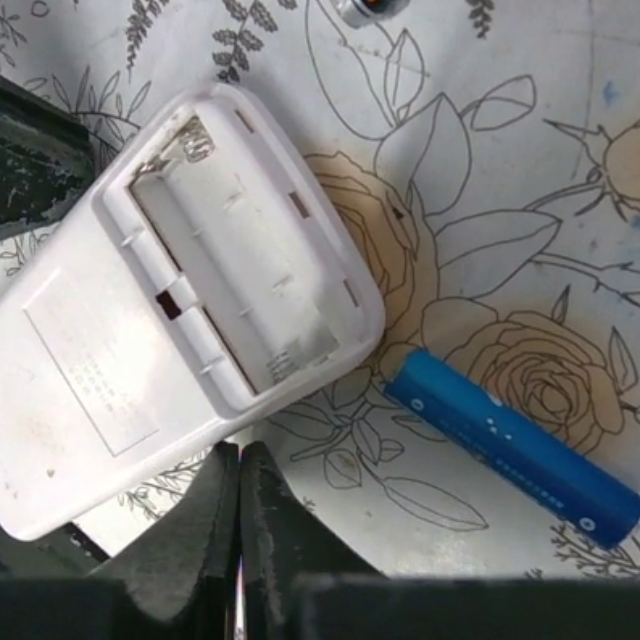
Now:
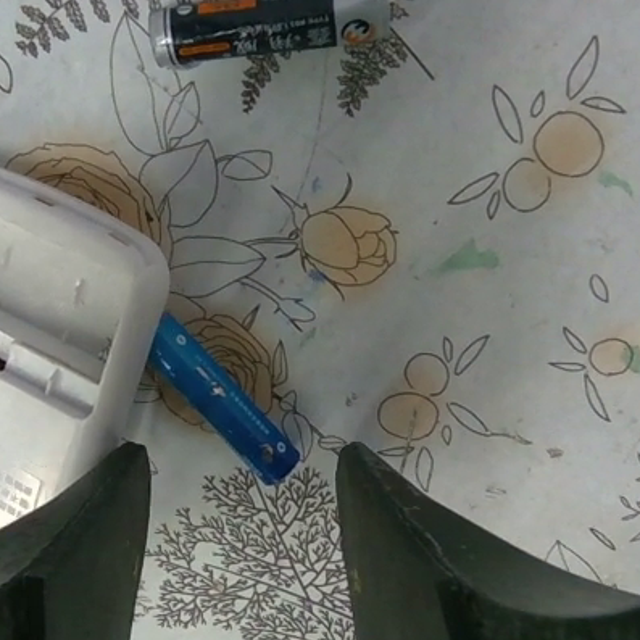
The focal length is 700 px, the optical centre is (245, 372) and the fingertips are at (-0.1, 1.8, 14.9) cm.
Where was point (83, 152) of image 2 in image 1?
[309, 163]
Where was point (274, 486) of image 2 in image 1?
out of view
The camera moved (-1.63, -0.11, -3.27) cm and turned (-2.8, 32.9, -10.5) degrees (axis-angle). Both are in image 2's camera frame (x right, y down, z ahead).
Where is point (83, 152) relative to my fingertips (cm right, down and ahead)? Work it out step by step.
Same point in image 1: (309, 163)
Lens distortion: small
Corrected for the turn = (309, 163) rotated by (2.8, -32.9, 10.5) degrees = (-73, 76)
Disparity in x = -73 − 83 = -156 px
Pixels from centre = -73 − 245 = -318 px
Depth = (focal length × move right − pixels from centre × move ahead) / disparity = (700 × (-1.63) − (-318) × (-3.27)) / (-156) = (-1141 − 1039.86) / (-156) = -2180.86 / (-156) = 14.0 cm
Right of the camera = (x − centre x) × depth / focal length = (83 − 245) × 14.0 / 700 = -3.2 cm
Down from the camera = (y − centre y) × depth / focal length = (152 − 372) × 14.0 / 700 = -4.4 cm
From the fingertips = (right, down, depth) − fingertips = (-3.2, -4.4, 14.0) − (-0.1, 1.8, 14.9) = (-3.1, -6.2, -0.9) cm
Is that point where the fingertips would close? no
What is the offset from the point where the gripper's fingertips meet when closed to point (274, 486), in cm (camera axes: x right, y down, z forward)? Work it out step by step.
Same point in image 1: out of view, so can't triangulate
Estimated depth ≈ 16.0 cm
Right of the camera = (x − centre x) × depth / focal length = (274 − 245) × 16.0 / 700 = 0.7 cm
Down from the camera = (y − centre y) × depth / focal length = (486 − 372) × 16.0 / 700 = 2.6 cm
From the fingertips = (right, down, depth) − fingertips = (0.7, 2.6, 16.0) − (-0.1, 1.8, 14.9) = (0.8, 0.8, 1.1) cm
Is that point where the fingertips would close? maybe
